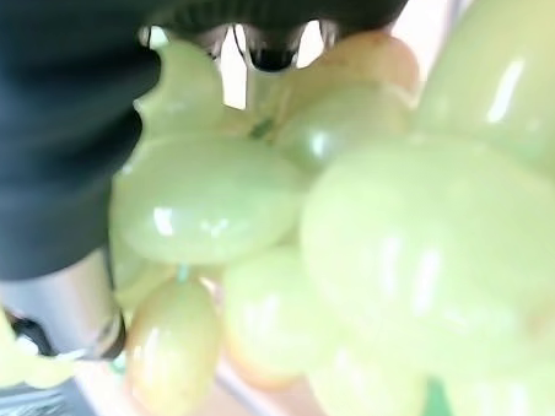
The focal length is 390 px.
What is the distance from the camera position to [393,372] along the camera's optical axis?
0.087 m

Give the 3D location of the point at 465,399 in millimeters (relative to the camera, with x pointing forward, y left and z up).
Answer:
(77, -35, -36)

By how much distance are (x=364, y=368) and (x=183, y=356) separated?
0.043m

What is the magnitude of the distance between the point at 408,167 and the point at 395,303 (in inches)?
0.85

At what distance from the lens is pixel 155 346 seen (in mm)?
93

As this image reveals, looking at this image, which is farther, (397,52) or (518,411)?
(397,52)

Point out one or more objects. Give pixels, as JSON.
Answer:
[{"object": "green grapes", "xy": [391, 243]}]

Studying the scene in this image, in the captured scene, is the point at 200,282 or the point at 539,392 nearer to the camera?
the point at 539,392

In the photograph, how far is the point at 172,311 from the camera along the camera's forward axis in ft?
0.312

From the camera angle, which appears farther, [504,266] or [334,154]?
[334,154]

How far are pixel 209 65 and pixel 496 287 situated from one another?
0.079 metres

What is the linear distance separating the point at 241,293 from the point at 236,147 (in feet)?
0.108

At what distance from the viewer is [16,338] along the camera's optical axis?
0.241 feet

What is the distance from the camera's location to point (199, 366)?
0.097 meters

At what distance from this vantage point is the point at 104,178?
0.055 m

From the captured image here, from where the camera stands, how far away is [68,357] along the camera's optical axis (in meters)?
0.081

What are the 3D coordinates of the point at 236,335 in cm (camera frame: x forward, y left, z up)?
(9.0, 1.0, -3.1)

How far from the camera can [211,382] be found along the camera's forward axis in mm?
104
